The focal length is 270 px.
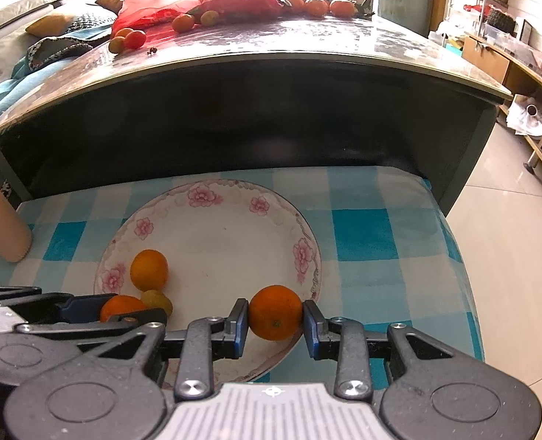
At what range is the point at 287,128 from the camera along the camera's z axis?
252 mm

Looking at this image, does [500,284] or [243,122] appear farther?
[500,284]

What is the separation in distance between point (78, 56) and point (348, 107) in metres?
0.64

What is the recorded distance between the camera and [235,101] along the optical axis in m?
0.23

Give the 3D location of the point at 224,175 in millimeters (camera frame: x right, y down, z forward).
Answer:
(-50, -49, 291)

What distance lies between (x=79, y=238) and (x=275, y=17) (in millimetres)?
402

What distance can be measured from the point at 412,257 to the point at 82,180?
0.39 m

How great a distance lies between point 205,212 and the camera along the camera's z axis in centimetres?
25.3

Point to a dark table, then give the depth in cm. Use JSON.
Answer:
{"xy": [271, 60], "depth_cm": 19.1}

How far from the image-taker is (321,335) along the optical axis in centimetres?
9.5

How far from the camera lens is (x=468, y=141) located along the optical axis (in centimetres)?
24.2

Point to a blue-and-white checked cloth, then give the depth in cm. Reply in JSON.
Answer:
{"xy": [367, 237], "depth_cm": 24.0}

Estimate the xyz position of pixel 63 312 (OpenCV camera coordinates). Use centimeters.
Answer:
(-13.0, 5.4, 12.7)

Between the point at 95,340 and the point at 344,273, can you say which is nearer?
the point at 95,340

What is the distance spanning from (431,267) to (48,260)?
16.30 inches

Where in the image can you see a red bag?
(149,8)

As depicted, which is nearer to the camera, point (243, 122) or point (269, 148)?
point (243, 122)

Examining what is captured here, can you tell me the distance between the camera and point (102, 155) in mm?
268

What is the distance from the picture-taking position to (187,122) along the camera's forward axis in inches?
9.55

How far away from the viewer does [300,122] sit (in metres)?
0.24
